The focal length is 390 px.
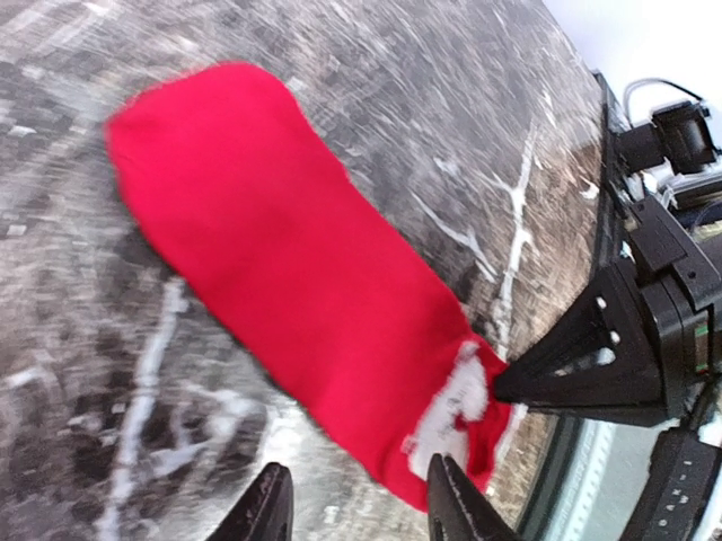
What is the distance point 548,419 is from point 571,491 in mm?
78

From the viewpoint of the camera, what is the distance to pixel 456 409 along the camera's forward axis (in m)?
0.159

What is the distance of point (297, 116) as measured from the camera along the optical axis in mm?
146

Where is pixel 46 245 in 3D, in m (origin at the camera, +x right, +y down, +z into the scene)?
(-0.096, -0.008, 0.096)

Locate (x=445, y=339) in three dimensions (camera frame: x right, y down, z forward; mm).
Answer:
(41, 30, 167)

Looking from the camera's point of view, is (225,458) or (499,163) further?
(499,163)

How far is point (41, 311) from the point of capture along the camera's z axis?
0.092 m

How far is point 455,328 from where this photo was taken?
0.171 m

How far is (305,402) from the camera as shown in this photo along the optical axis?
132 mm

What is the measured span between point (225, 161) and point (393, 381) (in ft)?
0.345

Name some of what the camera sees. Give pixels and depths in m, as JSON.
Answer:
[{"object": "red socks", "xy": [293, 259], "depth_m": 0.137}]

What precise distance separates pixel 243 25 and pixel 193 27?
2.4cm

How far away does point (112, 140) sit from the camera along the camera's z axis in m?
0.107

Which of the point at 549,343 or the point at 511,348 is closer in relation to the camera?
the point at 549,343

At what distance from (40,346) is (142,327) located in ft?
0.116

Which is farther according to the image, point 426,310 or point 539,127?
point 539,127

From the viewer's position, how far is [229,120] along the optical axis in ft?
0.427

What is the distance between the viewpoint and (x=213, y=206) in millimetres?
124
